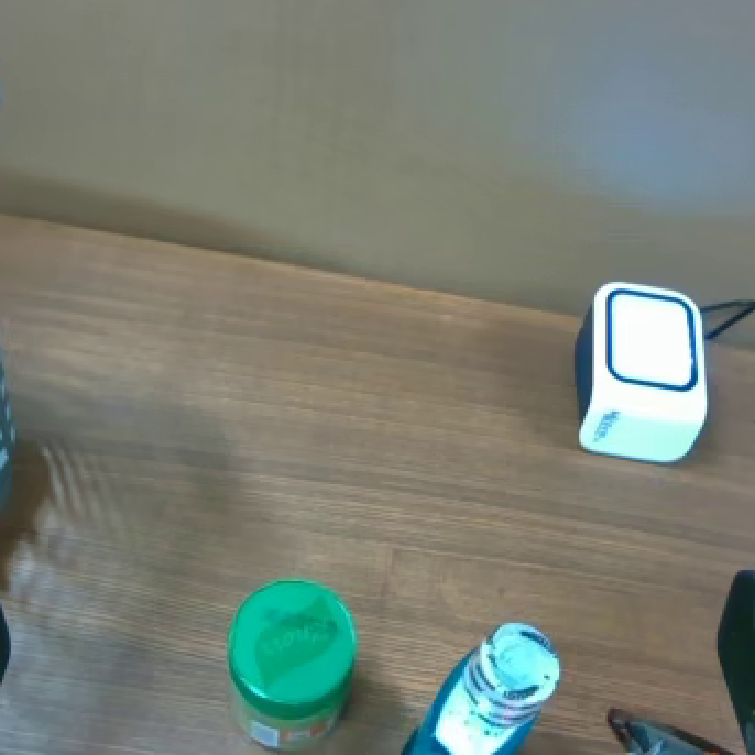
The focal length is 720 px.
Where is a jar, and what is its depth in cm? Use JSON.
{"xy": [289, 639], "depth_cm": 36.4}
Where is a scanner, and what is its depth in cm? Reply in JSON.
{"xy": [643, 375], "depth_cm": 54.9}
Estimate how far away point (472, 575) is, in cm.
49.2
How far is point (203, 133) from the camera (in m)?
0.62
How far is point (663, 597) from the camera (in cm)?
49.4
